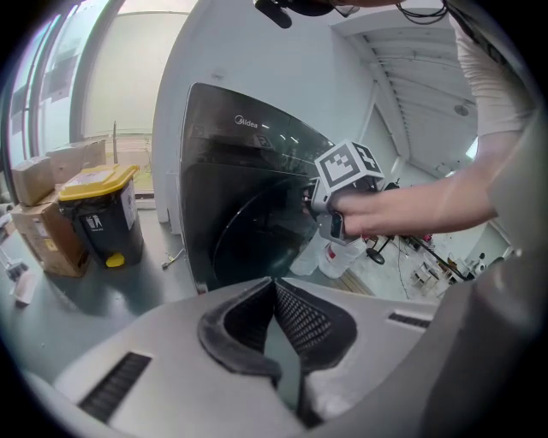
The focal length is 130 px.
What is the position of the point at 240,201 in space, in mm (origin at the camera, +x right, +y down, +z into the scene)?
(-78, -35, 296)

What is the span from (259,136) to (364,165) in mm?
197

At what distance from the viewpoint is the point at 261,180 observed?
0.296 metres

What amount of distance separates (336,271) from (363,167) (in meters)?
1.213

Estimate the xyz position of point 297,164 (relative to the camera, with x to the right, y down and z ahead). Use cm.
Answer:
(6.5, -14.0, 33.3)

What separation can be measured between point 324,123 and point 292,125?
4.492 feet

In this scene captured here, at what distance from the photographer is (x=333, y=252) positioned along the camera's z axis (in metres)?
1.078

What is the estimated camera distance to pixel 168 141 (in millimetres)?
682

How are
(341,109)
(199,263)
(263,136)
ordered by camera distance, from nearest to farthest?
(263,136), (199,263), (341,109)

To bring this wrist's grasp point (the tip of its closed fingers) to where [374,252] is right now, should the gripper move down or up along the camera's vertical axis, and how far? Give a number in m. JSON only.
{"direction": "down", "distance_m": 0.638}

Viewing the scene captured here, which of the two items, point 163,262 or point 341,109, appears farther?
point 341,109

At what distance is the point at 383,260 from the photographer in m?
1.886

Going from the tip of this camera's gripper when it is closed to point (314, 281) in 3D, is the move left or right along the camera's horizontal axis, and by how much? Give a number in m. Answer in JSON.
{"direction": "right", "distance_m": 0.365}

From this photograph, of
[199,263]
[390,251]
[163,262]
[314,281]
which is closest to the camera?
[199,263]

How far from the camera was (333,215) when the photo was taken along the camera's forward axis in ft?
0.701

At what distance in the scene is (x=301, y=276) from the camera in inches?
41.05

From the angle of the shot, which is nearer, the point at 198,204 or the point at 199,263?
the point at 198,204

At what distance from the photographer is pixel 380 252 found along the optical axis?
88.29 inches

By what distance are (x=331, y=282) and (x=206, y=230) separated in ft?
4.158

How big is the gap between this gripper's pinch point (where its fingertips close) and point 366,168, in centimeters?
18.5

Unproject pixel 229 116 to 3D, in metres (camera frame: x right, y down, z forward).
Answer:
(-0.075, -0.172, 0.184)

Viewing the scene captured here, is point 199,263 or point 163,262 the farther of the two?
point 163,262

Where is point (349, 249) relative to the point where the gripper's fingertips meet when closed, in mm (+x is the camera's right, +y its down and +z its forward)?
(627, 222, 858)

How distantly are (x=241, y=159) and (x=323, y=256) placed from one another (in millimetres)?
1167

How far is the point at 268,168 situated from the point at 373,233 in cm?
24.7

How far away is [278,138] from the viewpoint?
0.849ft

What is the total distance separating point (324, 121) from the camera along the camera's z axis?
3.914 feet
